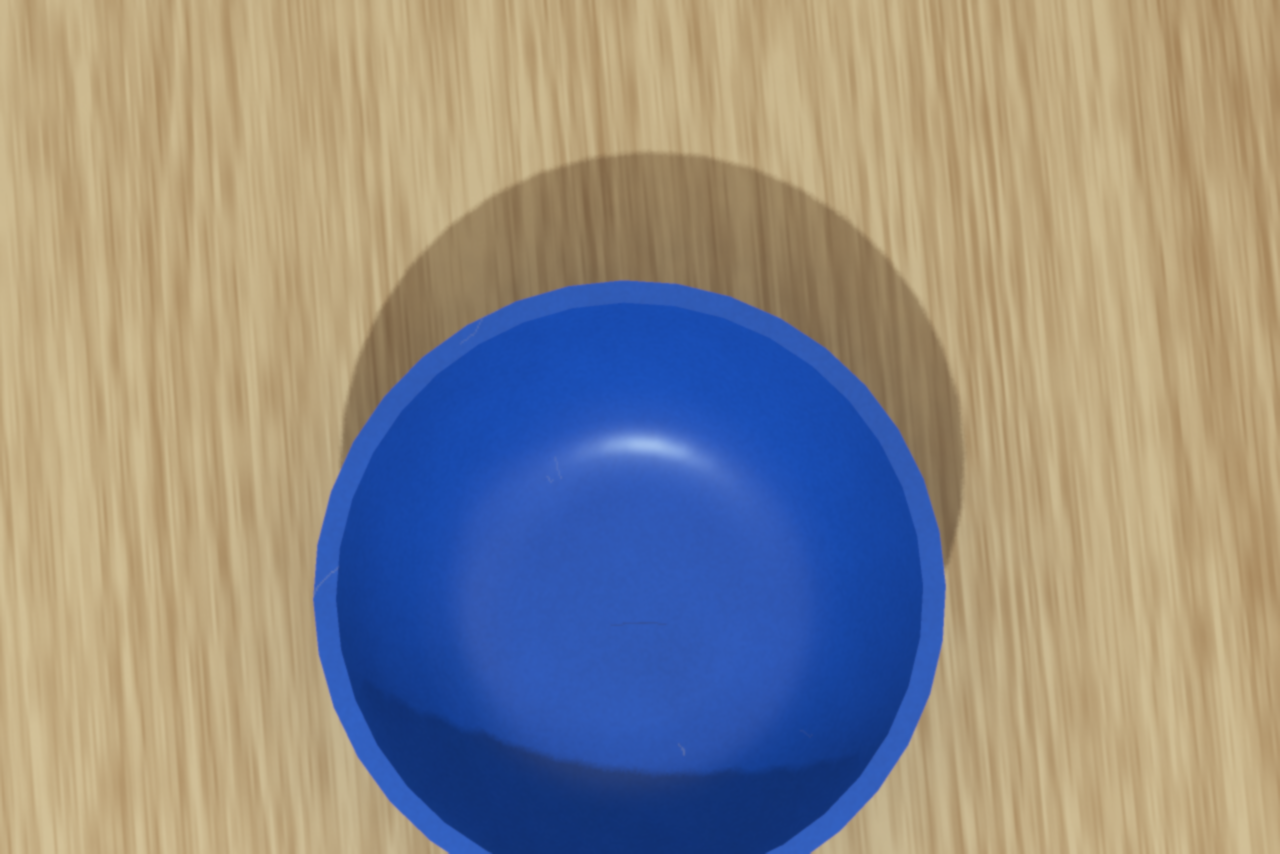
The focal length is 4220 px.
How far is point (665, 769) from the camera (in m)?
0.575
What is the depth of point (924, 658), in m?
0.554
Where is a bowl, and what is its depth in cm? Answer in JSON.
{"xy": [629, 582], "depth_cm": 58.0}
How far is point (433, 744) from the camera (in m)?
0.566
